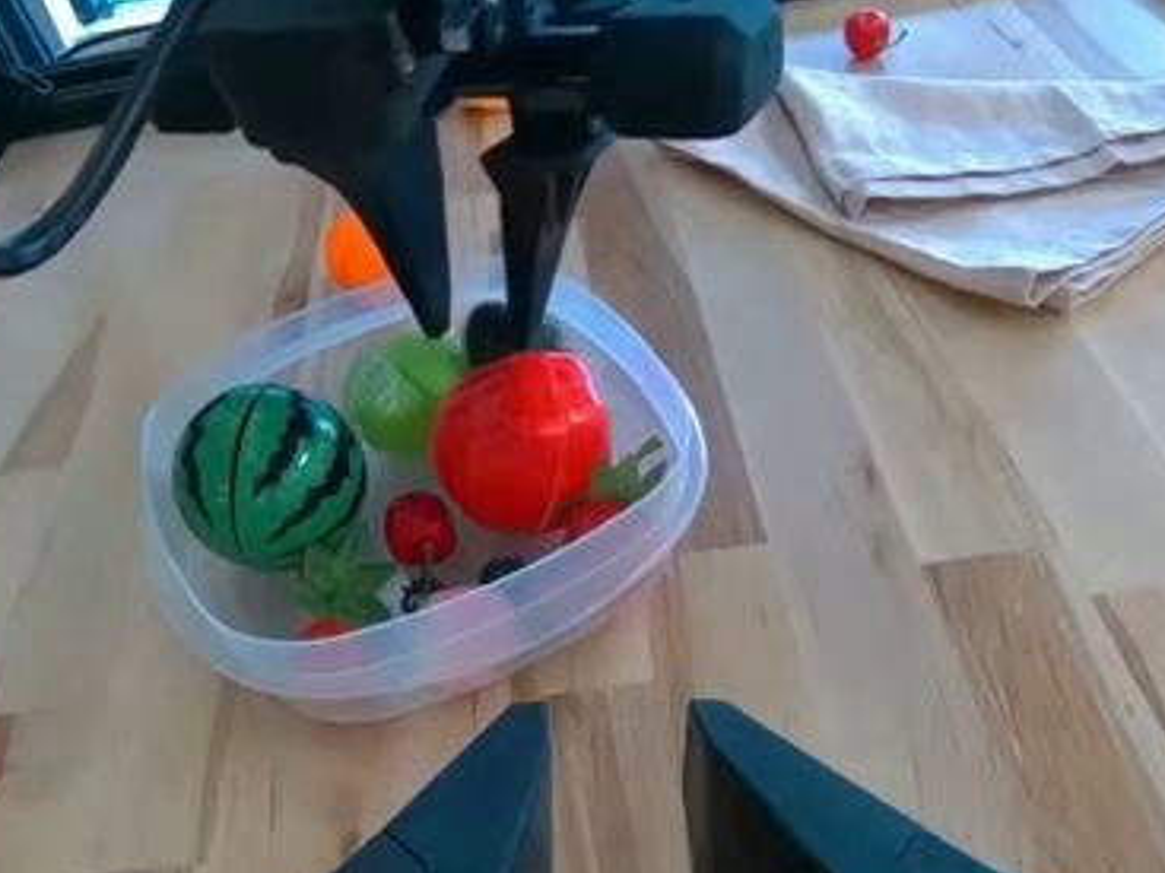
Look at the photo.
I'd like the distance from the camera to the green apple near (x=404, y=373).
Approximately 13.3 inches
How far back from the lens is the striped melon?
Approximately 12.0 inches
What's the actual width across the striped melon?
Approximately 2.2 inches
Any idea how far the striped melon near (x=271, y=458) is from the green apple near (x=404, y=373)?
Approximately 2.3 inches
